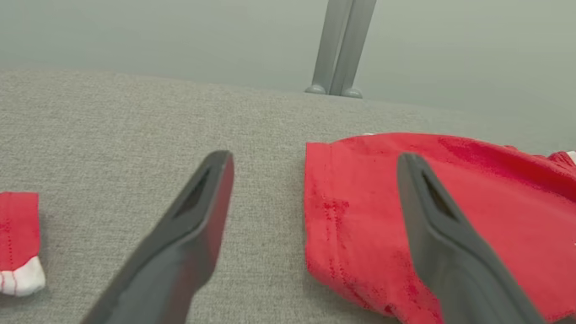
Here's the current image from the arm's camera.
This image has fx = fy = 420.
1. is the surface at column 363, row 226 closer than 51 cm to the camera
yes
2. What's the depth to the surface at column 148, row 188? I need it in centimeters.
25.8 cm
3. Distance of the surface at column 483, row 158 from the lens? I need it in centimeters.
29.0 cm
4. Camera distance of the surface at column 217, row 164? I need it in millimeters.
97 mm
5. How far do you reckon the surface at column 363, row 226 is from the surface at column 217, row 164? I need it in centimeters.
14.5 cm
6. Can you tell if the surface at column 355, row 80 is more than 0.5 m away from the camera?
yes
